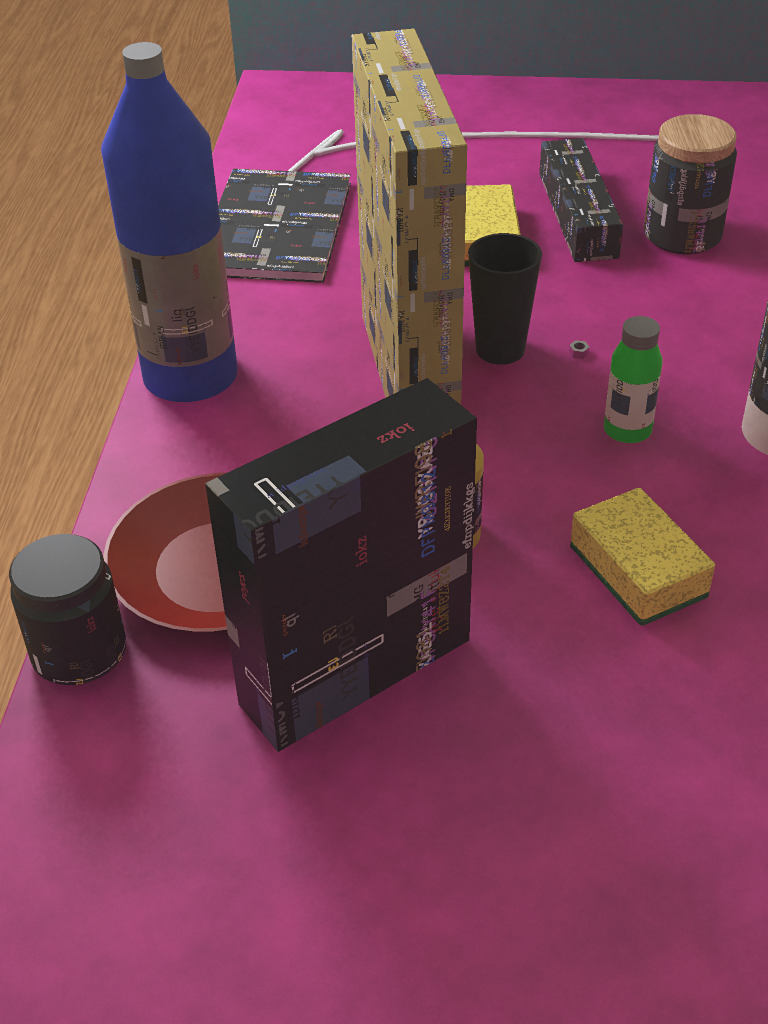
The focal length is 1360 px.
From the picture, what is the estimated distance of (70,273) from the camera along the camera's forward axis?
294.6 cm

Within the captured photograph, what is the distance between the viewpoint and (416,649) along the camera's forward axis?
97.6 cm

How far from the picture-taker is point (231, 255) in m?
1.376

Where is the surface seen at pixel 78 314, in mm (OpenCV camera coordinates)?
(-638, -412, 2835)

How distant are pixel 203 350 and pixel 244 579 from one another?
0.403 meters

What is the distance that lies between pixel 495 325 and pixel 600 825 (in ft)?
1.636

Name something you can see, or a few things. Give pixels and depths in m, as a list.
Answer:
- bottle (169, 234): 1.106 m
- jar (690, 183): 1.321 m

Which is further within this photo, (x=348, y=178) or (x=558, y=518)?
(x=348, y=178)

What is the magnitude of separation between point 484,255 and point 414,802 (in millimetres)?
536

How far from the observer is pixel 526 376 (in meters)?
1.243

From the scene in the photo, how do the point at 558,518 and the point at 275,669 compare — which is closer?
the point at 275,669

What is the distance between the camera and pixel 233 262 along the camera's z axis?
1.367 m

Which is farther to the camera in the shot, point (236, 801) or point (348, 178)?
point (348, 178)

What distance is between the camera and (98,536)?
110.3 cm

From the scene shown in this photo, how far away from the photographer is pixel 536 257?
3.962ft

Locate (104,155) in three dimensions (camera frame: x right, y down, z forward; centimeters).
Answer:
(-22.3, -28.4, 108.3)

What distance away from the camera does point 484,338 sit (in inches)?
48.84

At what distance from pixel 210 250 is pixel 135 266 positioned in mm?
64
